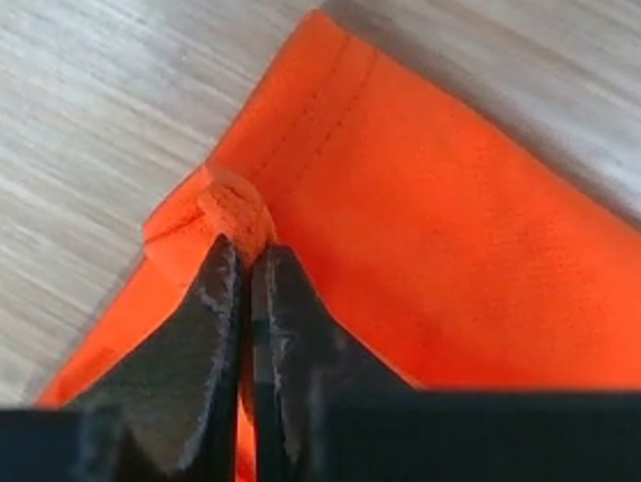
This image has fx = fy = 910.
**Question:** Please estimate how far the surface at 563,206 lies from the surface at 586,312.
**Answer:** 0.8 inches.

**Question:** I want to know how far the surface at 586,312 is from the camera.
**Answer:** 7.2 inches.

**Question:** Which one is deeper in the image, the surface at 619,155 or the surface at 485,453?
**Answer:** The surface at 619,155.

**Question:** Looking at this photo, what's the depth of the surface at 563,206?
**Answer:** 7.1 inches.

